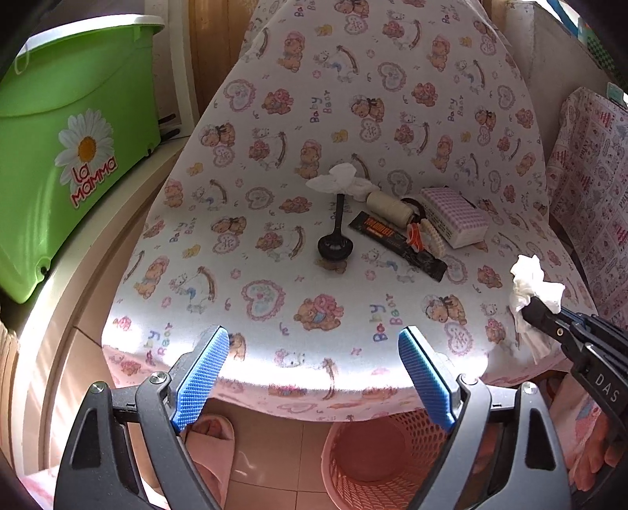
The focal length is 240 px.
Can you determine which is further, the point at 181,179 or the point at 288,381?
the point at 181,179

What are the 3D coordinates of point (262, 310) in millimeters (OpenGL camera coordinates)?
(-36, -35, -169)

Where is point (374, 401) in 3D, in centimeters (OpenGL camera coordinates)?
(4.2, -9.6, -14.2)

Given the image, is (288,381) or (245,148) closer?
(288,381)

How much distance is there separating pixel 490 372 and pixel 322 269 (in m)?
0.161

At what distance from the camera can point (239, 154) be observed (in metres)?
0.247

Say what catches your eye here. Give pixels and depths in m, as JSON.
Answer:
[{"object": "slipper", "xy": [214, 439], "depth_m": 0.370}, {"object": "dark wrapper", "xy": [397, 243], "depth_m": 0.209}, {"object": "black spoon", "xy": [336, 239], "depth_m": 0.209}]

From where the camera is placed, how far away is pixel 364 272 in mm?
195

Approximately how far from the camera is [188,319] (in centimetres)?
16.1

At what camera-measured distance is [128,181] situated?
282mm

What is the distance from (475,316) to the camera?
0.163m

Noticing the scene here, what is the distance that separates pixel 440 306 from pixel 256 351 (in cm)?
14.2

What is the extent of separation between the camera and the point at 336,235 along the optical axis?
21.3 centimetres

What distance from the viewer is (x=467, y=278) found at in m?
0.190

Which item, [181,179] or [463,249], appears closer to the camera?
[463,249]

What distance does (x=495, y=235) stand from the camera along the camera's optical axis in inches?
9.12

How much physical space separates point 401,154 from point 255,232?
0.191 metres

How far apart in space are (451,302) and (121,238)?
38.0 centimetres
